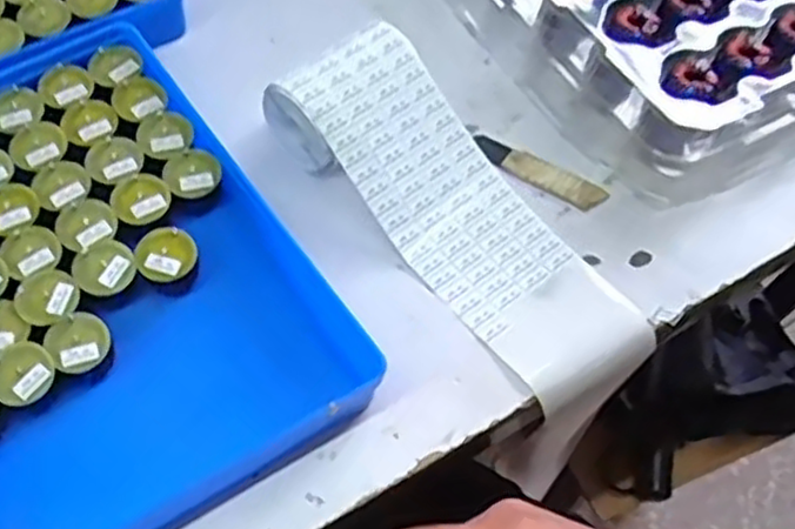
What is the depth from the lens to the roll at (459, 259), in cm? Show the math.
Edges: (336, 46), (586, 420)
Physical size across the view ≈ 28.4 cm
Size in pixels = sqrt((586 - 336)^2 + (420 - 46)^2) = 450 px
Focal length ≈ 780 px
Distance from the camera = focal length * physical size / size in pixels = 780 * 28.4 / 450 = 49.2 cm
